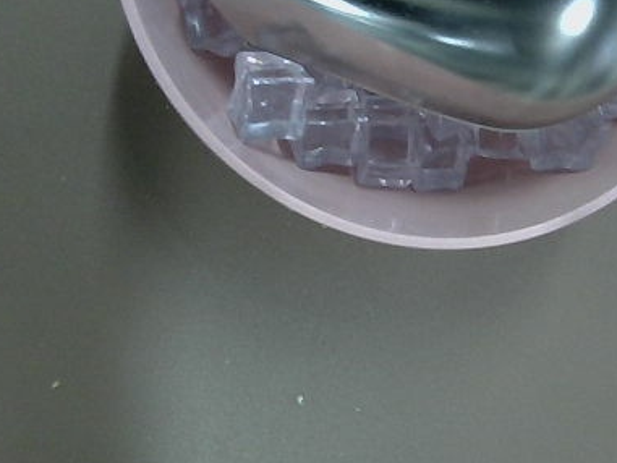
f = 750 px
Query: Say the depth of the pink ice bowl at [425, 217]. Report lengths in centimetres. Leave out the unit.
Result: 25.1
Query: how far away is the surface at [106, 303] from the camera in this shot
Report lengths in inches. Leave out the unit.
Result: 12.6
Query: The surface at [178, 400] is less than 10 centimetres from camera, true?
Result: no
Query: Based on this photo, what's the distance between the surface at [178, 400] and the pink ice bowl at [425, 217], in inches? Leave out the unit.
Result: 5.5
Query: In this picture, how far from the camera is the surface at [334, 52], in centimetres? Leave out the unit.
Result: 23.2
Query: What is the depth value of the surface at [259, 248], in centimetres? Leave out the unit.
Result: 32.2
